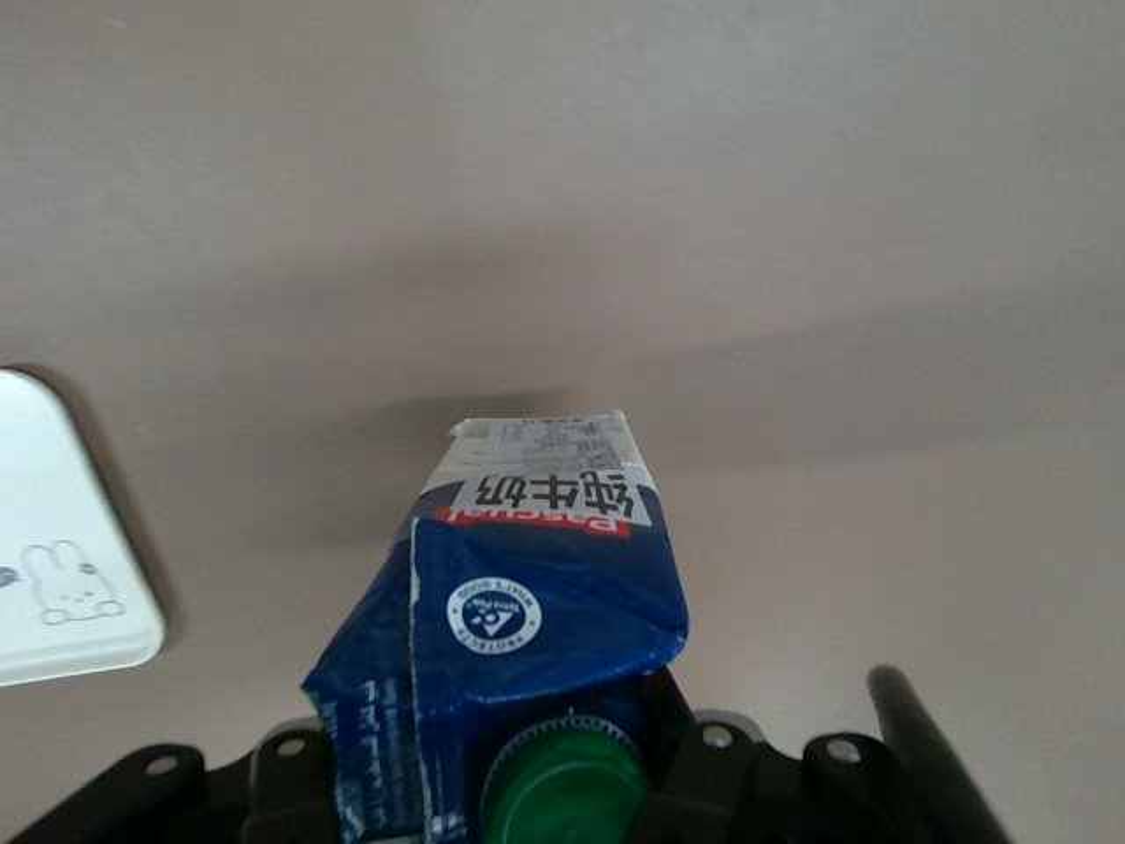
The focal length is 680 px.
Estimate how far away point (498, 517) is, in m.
0.168
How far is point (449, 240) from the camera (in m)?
0.378
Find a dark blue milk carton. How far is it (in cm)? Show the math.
Location: (479, 686)
Edge pixels: (334, 636), (686, 624)
Size in pixels = √((686 - 334)² + (636 - 624)²) = 352 px
Physical size ≈ 6.6 cm
Distance from the camera = focal length · physical size / size in pixels = 680 · 6.6 / 352 = 12.8 cm
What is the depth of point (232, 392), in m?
0.411
